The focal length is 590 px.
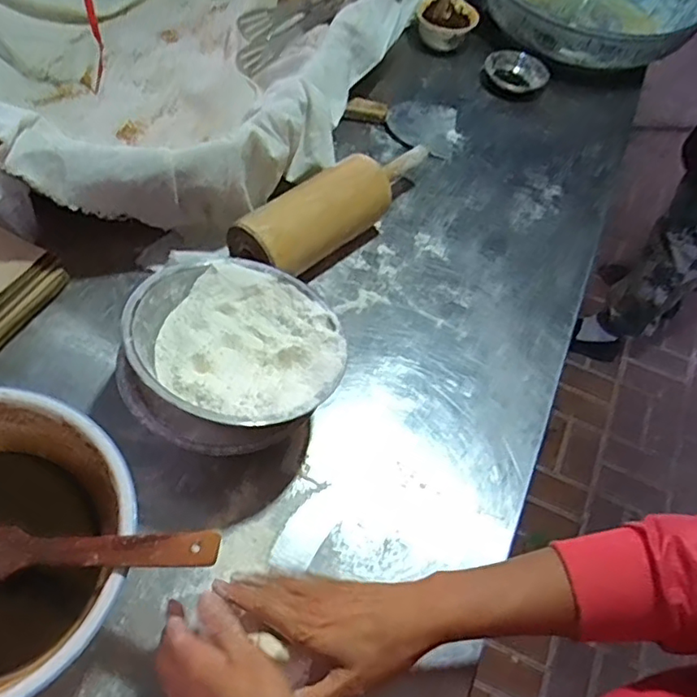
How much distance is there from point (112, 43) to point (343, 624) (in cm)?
83.7

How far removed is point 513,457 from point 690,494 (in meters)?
1.33

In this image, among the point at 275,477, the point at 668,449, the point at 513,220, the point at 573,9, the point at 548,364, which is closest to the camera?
the point at 275,477

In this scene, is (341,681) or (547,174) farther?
(547,174)

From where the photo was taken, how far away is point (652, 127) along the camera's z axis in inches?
96.19

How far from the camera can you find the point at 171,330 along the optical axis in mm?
536

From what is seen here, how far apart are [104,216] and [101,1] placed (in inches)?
19.83

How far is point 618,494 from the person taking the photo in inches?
60.80

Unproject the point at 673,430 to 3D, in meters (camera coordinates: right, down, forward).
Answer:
(0.908, 0.246, 1.758)

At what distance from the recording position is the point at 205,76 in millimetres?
838

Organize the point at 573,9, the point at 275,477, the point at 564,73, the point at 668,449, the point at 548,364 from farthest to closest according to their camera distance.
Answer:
the point at 668,449
the point at 573,9
the point at 564,73
the point at 548,364
the point at 275,477

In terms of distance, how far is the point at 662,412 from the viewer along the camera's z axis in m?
1.77

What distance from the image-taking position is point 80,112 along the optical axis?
78.3 cm

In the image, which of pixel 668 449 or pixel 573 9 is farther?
pixel 668 449

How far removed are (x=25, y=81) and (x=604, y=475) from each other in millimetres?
1495

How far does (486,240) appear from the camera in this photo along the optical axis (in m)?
0.77

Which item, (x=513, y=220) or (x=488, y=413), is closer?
(x=488, y=413)

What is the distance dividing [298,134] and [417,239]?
0.615 ft

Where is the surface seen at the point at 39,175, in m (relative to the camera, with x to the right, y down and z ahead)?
(-0.293, -0.161, 0.553)

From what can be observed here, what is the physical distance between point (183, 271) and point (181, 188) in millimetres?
108

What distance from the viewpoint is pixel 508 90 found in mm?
950

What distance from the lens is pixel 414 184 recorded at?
2.672ft

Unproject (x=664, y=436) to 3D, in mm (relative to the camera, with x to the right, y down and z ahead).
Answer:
(877, 262, 1738)
